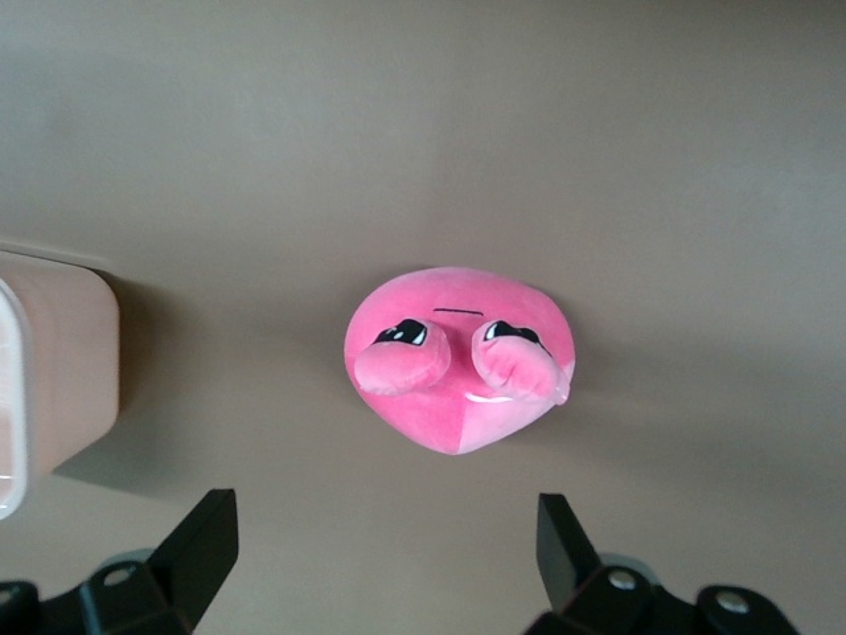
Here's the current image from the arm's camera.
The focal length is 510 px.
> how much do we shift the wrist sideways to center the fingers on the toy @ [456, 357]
Right 0.032 m
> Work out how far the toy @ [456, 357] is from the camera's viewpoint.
About 0.328 m
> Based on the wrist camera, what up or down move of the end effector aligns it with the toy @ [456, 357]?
Up 0.016 m
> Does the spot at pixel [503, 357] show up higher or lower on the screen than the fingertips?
Higher
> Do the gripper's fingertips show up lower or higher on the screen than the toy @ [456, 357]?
Lower
